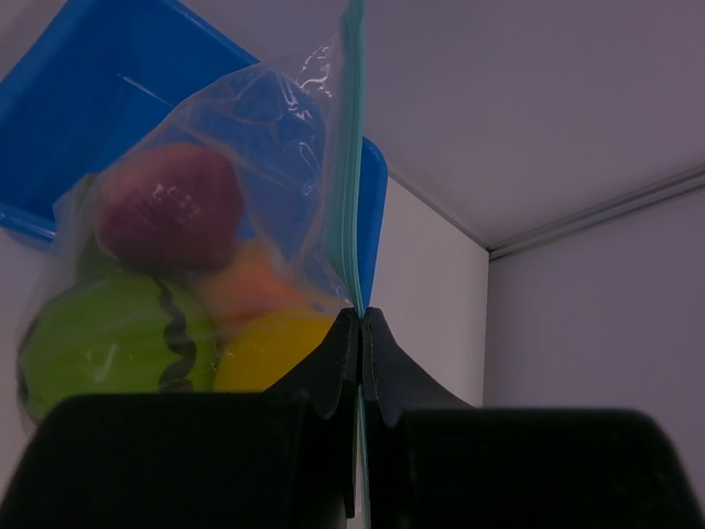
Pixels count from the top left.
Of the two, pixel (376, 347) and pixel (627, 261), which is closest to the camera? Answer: pixel (376, 347)
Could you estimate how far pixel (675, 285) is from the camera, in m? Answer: 0.668 metres
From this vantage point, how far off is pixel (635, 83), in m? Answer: 0.597 metres
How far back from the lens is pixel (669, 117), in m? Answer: 0.633 metres
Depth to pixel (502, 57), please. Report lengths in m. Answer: 0.601 metres
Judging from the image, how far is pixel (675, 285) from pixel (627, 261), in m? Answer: 0.091 metres
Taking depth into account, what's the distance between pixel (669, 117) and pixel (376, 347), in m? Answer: 0.737 metres
